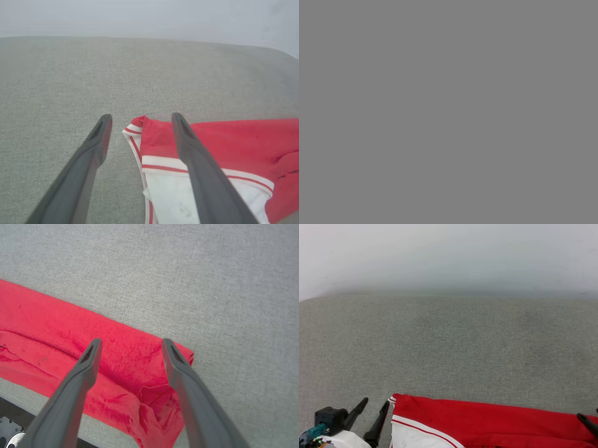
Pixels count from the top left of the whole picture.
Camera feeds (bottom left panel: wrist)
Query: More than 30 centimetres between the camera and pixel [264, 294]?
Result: No
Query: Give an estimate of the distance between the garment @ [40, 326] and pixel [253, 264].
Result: I'd say 29.0 centimetres.
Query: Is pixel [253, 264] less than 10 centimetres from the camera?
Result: No
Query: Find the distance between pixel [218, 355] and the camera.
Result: It's roughly 18.2 centimetres from the lens.
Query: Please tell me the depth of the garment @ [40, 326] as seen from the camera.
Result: Approximately 18.6 centimetres.
